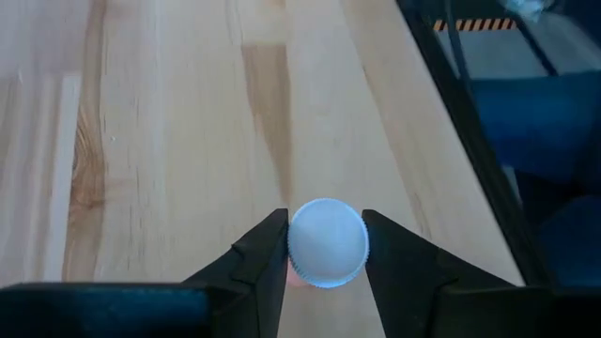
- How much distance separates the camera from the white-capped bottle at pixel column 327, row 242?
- 0.090 meters
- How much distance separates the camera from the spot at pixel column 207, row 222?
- 0.155 meters
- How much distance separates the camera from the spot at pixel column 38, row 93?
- 0.169 meters
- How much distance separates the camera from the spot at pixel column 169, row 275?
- 0.143 meters
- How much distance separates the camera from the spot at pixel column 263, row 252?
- 0.072 meters
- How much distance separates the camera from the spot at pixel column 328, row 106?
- 0.198 meters
